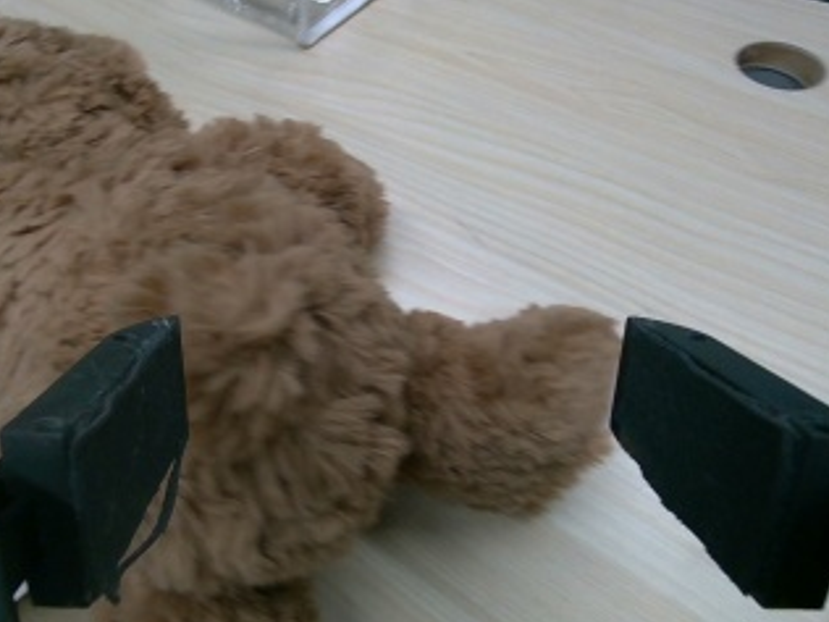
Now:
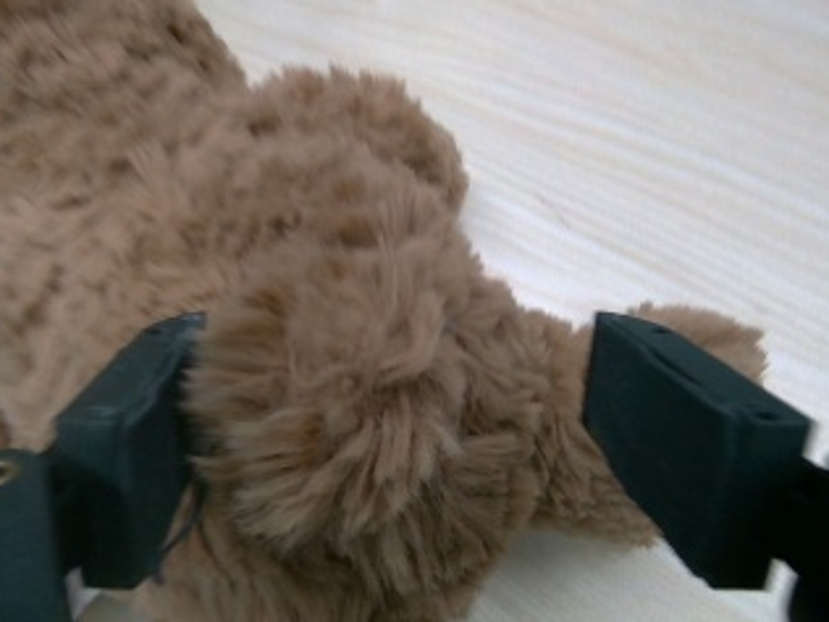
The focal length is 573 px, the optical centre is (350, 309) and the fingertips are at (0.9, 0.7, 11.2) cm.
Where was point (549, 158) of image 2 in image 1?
[467, 187]
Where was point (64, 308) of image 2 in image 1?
[19, 313]
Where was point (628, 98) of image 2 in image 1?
[537, 133]
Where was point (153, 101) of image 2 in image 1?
[97, 148]
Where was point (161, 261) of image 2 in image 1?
[97, 272]
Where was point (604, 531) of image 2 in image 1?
[492, 495]
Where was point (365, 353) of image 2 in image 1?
[227, 320]
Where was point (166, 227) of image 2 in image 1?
[99, 244]
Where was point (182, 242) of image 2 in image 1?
[110, 256]
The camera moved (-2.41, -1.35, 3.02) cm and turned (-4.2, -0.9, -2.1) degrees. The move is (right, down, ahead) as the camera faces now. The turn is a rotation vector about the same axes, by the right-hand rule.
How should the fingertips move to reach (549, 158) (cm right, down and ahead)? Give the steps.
Match in image 1: (467, 187)
Lens distortion: small
With the camera's turn undone = (467, 187) rotated by (4.2, 0.9, 2.1) degrees = (484, 146)
Disparity in x = 484 - 549 = -65 px
Pixels from centre = 484 - 350 = 134 px
Depth = (focal length * move right - pixels from centre * move ahead) / disparity = (573 * (-2.41) - 134 * 3.02) / (-65) = (-1380.93 - 404.68) / (-65) = -1785.61 / (-65) = 27.5 cm
Right of the camera = (x - centre x) * depth / focal length = (549 - 350) * 27.5 / 573 = 9.6 cm
Down from the camera = (y - centre y) * depth / focal length = (158 - 309) * 27.5 / 573 = -7.2 cm
From the fingertips = (right, down, depth) - fingertips = (9.6, -7.2, 27.5) - (0.9, 0.7, 11.2) = (8.7, -7.9, 16.3) cm
Between the fingers? no
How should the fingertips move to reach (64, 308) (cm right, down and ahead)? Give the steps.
Match in image 1: (19, 313)
Lens distortion: small
With the camera's turn undone = (19, 313) rotated by (4.2, 0.9, 2.1) degrees = (31, 259)
Disparity in y = 259 - 308 = -49 px
Pixels from centre = 259 - 309 = -50 px
Depth = (focal length * move down - pixels from centre * move ahead) / disparity = (573 * (-1.35) - (-50) * 3.02) / (-49) = (-773.55 - (-151)) / (-49) = -622.55 / (-49) = 12.7 cm
Right of the camera = (x - centre x) * depth / focal length = (64 - 350) * 12.7 / 573 = -6.3 cm
Down from the camera = (y - centre y) * depth / focal length = (308 - 309) * 12.7 / 573 = 0.0 cm
From the fingertips = (right, down, depth) - fingertips = (-6.3, 0.0, 12.7) - (0.9, 0.7, 11.2) = (-7.2, -0.7, 1.5) cm
Between the fingers? no
